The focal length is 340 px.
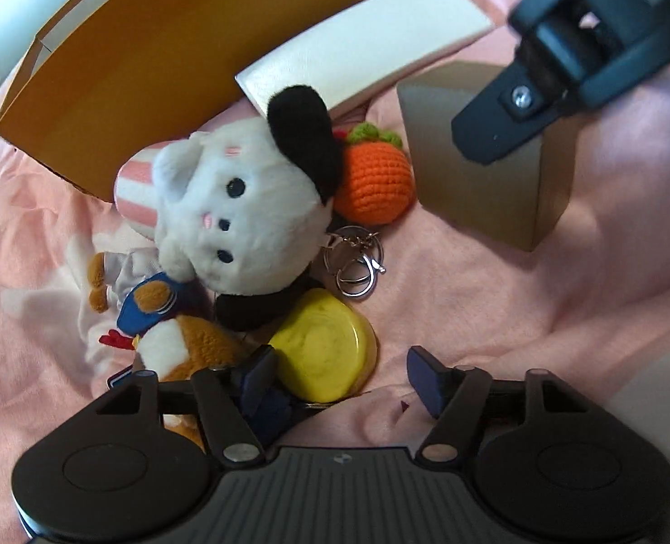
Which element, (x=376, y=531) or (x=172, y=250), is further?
(x=172, y=250)

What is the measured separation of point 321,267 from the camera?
16.1cm

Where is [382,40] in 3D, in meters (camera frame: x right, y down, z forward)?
(0.027, -0.138, 0.166)

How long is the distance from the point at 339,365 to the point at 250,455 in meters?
0.082

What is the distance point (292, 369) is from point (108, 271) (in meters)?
0.121

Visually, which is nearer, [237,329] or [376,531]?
[376,531]

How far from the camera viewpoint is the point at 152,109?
16.9 cm

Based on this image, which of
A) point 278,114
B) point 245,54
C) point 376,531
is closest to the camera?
point 376,531

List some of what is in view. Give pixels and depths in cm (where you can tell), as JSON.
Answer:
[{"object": "brown plush", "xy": [182, 347]}, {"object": "key ring", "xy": [354, 261]}, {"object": "orange crochet fruit", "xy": [376, 184], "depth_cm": 13.9}, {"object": "yellow round tin", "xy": [325, 352], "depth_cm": 14.3}]

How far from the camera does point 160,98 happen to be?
16.7 centimetres

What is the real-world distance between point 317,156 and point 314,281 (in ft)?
0.191

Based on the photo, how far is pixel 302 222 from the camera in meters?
0.132

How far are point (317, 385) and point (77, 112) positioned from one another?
0.649 ft

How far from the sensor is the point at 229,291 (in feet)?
0.460

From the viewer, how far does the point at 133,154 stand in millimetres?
185

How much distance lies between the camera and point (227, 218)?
0.127m

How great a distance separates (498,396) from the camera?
0.269ft

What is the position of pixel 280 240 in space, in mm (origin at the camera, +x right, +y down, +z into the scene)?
(-21, -12, 131)
